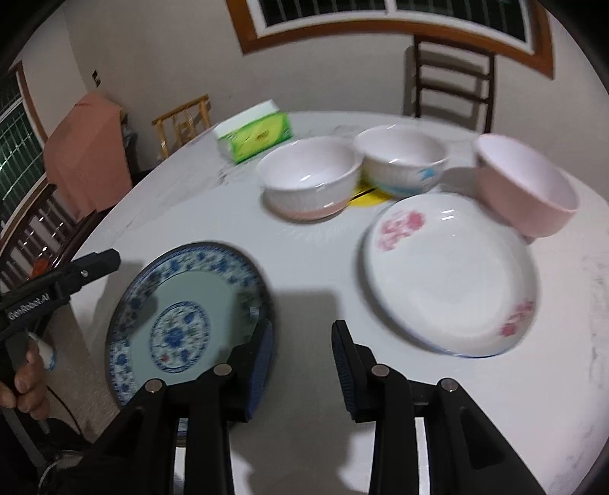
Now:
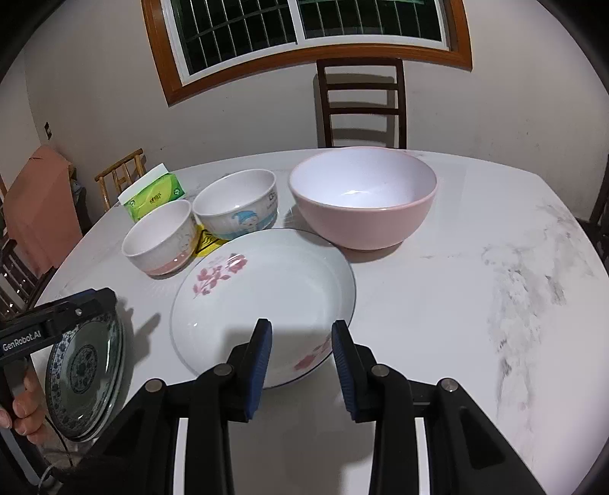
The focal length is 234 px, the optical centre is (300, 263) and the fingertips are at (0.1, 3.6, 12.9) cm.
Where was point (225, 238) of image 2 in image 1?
[389, 191]
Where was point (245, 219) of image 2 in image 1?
[427, 177]
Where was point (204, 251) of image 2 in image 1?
[357, 200]
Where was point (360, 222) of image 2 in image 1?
[535, 210]
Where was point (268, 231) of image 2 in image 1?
[450, 195]
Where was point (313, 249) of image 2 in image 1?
[490, 224]
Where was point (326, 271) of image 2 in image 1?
[502, 248]
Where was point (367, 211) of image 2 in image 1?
[541, 202]
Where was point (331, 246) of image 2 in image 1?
[506, 225]
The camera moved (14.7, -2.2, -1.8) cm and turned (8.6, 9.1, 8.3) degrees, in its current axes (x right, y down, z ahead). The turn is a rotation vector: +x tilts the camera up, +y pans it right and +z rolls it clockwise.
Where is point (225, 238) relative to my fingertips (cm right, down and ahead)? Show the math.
In image 1: (389, 191)
Lens distortion: too large to triangulate
Estimated depth ≈ 27.5 cm
Right of the camera ≈ -9.2 cm
Down from the camera ≈ -3.0 cm
Offset = (right, down, depth) − fingertips = (-9.2, -3.0, 27.5) − (0.1, 3.6, 12.9) = (-9.3, -6.6, 14.6) cm
Would the fingertips close on that exact spot? no
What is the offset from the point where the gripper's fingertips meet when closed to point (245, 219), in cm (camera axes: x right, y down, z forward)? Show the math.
In image 1: (427, 177)
Lens distortion: too large to triangulate
Estimated depth ≈ 25.2 cm
Right of the camera ≈ -6.1 cm
Down from the camera ≈ -4.9 cm
Offset = (right, down, depth) − fingertips = (-6.1, -4.9, 25.2) − (0.1, 3.6, 12.9) = (-6.2, -8.5, 12.3) cm
Would the fingertips close on that exact spot? no
